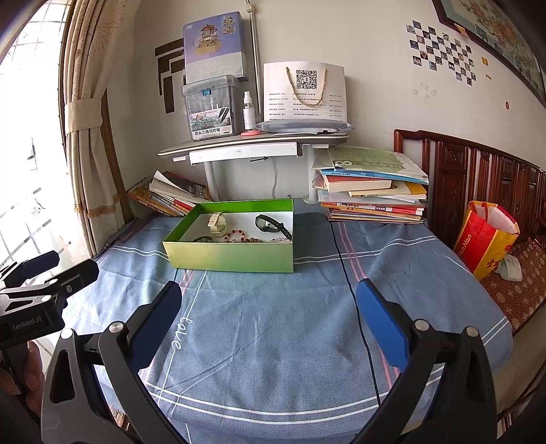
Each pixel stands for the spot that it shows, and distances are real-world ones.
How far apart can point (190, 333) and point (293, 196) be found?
1.997 feet

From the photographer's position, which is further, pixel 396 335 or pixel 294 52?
pixel 294 52

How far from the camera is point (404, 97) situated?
0.556 metres

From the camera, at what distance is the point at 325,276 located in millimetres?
390

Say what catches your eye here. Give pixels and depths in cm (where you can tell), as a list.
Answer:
- cream watch (216, 223): 51.8 cm
- black cable (359, 320)
- green box (232, 254): 39.9 cm
- red bead bracelet (235, 235)
- black band watch (273, 225)

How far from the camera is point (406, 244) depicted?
1.407 ft

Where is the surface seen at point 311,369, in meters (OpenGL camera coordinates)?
(0.056, -0.198, -0.229)

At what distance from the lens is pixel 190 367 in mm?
236

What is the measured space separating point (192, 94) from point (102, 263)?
21.75 inches

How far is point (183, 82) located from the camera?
59.8 cm

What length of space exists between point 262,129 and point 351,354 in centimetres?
48.5

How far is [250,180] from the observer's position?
768 mm

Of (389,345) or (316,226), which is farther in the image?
(316,226)

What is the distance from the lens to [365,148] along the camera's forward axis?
0.585m

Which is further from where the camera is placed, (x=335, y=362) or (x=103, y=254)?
(x=103, y=254)

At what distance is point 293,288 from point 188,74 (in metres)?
0.688

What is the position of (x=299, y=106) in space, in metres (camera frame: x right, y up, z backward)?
(0.082, 0.323, -0.523)

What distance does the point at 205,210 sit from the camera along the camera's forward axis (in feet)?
1.936
